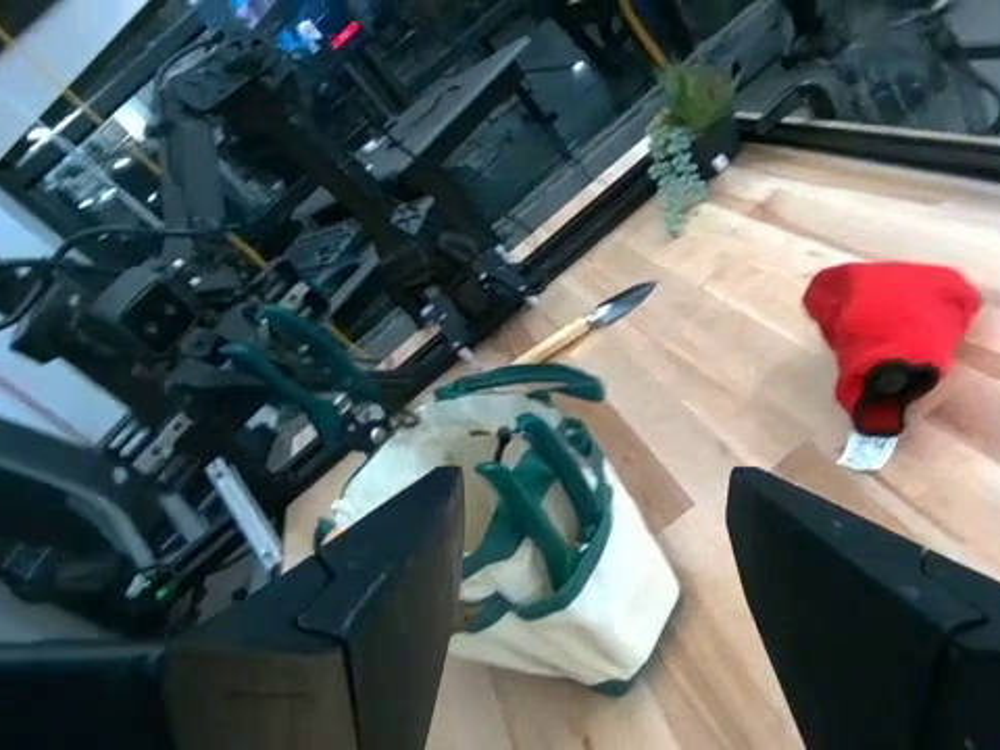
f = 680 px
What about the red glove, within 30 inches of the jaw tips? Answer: Yep
